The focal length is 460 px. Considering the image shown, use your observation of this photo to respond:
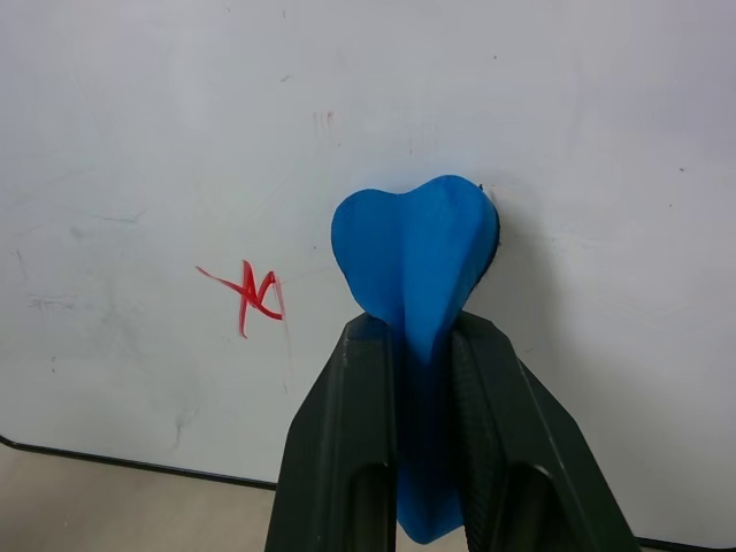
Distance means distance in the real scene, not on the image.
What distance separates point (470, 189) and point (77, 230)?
0.113 m

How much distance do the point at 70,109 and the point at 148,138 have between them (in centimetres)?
2.1

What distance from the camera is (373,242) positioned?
0.301 ft

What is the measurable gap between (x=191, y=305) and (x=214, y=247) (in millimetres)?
24

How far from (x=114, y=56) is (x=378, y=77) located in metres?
0.062

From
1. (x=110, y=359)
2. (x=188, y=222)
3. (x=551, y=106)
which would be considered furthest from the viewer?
(x=110, y=359)

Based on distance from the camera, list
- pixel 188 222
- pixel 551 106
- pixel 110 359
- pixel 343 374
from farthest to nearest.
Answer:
pixel 110 359 > pixel 188 222 > pixel 551 106 > pixel 343 374

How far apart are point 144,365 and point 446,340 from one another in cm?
11.8

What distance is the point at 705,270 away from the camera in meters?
0.104

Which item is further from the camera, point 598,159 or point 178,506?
point 178,506

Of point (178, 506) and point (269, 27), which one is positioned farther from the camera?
point (178, 506)

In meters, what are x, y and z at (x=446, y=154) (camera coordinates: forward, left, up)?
(0.102, -0.019, 0.027)

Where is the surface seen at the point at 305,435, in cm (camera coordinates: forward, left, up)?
(6.6, 0.8, -2.3)

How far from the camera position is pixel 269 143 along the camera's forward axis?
0.108 m

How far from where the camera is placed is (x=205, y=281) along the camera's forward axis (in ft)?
0.436

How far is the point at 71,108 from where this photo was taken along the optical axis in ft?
0.366

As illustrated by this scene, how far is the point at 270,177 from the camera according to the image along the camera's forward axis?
0.112 metres

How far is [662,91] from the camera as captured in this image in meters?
0.088

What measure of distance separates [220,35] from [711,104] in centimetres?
10.1

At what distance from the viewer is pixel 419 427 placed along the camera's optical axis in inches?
3.27

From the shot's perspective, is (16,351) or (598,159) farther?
(16,351)

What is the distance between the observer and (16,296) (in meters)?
0.150

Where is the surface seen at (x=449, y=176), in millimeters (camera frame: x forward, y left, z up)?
(88, -17, 19)
